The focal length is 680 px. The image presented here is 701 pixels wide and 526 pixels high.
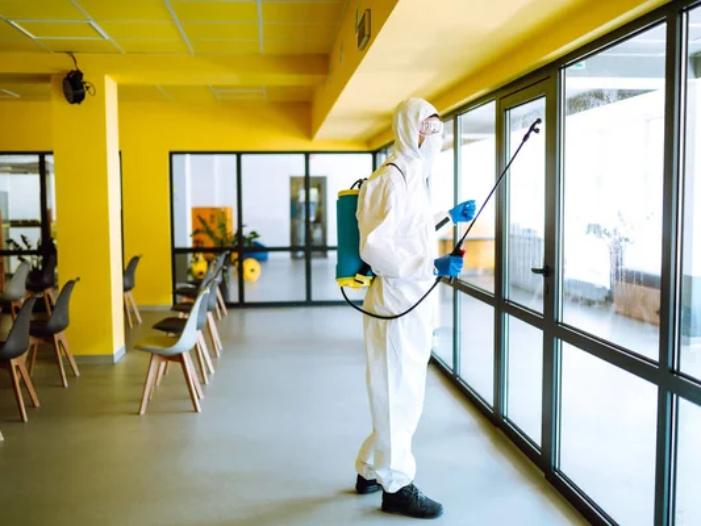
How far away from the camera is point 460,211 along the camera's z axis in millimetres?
3318

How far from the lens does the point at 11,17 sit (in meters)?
4.82

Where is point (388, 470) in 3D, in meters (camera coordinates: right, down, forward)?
(0.17, 0.93, 3.04)

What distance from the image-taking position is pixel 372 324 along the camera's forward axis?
3066mm

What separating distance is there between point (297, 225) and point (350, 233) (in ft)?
21.0

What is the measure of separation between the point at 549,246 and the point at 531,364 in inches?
33.4

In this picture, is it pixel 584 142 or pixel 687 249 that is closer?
pixel 687 249

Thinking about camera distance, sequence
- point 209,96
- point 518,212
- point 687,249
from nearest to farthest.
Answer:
point 687,249 < point 518,212 < point 209,96

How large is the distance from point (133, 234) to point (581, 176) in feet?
23.0

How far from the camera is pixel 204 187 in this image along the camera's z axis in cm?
928

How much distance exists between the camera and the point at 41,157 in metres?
8.64

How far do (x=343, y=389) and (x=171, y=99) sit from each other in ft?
16.3

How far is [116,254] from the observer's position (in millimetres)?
6175

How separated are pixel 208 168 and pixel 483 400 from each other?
19.1 feet

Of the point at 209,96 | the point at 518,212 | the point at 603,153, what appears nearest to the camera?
the point at 603,153

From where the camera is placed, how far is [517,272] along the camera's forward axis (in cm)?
400

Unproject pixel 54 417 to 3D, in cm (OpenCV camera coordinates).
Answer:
(-195, 102, 450)

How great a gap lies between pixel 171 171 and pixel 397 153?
648 centimetres

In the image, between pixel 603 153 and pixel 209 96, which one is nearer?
pixel 603 153

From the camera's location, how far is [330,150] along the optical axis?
927 centimetres

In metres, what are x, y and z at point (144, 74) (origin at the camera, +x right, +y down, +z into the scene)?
(-1.81, -1.65, 5.97)

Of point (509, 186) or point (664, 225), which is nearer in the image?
point (664, 225)

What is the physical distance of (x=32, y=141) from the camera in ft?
28.2
